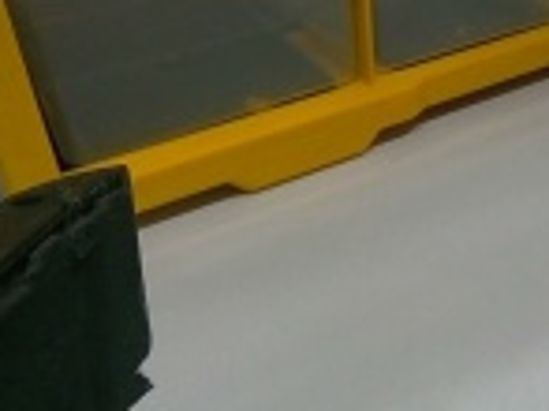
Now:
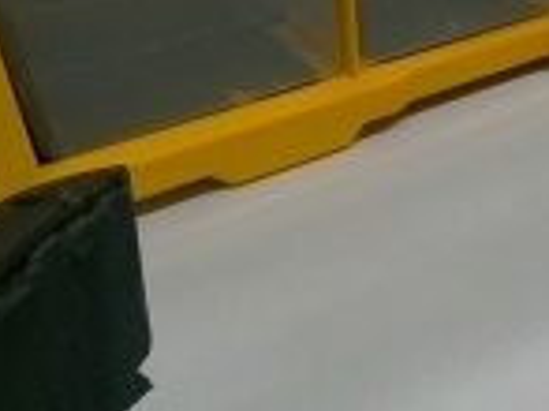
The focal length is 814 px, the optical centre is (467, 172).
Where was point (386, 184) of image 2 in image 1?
[402, 190]
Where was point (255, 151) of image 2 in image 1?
[272, 157]
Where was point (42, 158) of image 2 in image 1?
[64, 165]
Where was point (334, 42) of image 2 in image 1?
[349, 50]
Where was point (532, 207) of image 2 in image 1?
[547, 212]
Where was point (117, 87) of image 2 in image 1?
[137, 95]
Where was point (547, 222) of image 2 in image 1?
out of view
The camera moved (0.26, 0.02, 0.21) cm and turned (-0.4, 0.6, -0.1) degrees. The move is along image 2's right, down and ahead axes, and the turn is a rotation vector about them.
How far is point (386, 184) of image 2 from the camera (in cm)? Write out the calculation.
Same point in image 1: (402, 190)
Lens distortion: small
Without the rotation = (402, 190) rotated by (0.4, -0.6, 0.1) degrees = (393, 184)
Shift in x = 393 - 386 = 7 px, too small to triangulate
Depth by eye ≈ 31.0 cm
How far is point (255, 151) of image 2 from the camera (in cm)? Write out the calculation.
Same point in image 1: (272, 157)
Lens distortion: small
Without the rotation = (272, 157) rotated by (0.4, -0.6, 0.1) degrees = (263, 151)
Shift in x = 263 - 255 = 8 px, too small to triangulate
Depth by eye ≈ 30.4 cm
